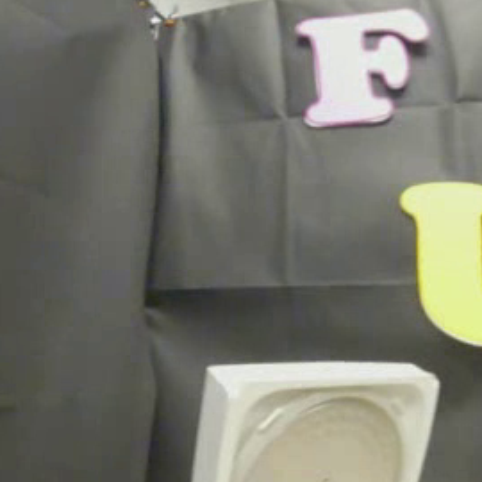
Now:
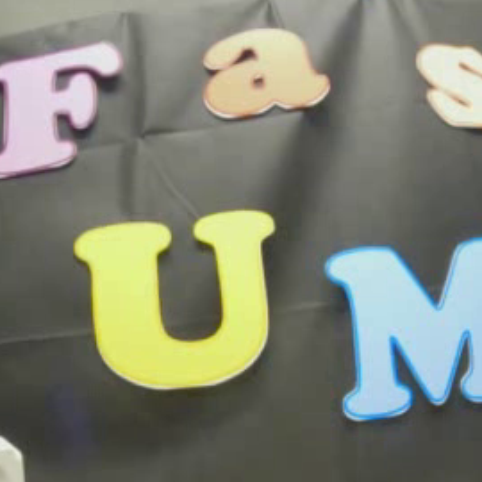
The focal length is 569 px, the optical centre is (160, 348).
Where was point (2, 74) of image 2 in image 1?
[307, 29]
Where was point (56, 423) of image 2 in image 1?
hidden
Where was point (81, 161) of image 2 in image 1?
[398, 120]
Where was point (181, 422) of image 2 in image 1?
out of view
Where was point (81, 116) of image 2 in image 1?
[395, 77]
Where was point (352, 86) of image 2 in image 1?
out of view
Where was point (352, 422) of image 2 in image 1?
out of view
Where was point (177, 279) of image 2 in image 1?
out of view
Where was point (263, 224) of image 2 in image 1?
out of view
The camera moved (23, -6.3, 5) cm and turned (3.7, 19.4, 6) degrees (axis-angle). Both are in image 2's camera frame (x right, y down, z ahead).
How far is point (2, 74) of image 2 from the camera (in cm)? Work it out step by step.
Same point in image 1: (307, 29)
Lens distortion: too large to triangulate
Depth by eye: about 114.5 cm
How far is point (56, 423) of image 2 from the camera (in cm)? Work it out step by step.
Same point in image 1: hidden, so can't triangulate
Depth by eye: about 98.2 cm
